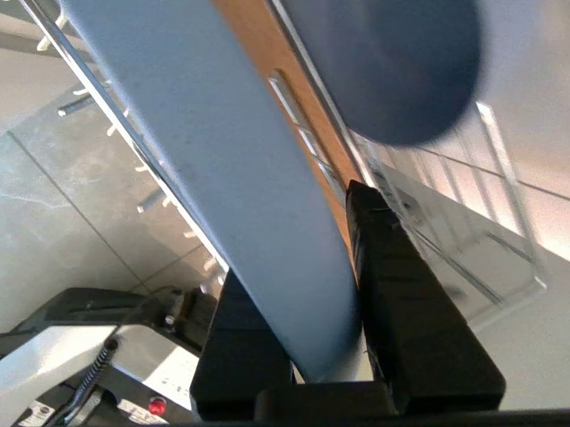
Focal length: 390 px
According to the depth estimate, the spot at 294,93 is 0.21 meters from the camera.
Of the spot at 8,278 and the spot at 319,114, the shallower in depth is the spot at 319,114.
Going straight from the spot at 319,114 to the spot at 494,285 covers 0.18 meters.
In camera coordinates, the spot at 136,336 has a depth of 0.61 meters.
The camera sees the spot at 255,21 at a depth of 0.20 meters.
